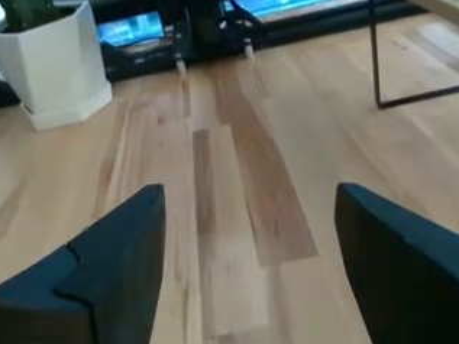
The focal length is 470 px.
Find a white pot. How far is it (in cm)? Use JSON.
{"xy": [48, 62], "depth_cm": 58.9}
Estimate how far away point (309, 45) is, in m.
0.710
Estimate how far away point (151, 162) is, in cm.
50.2
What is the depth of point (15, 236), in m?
0.434
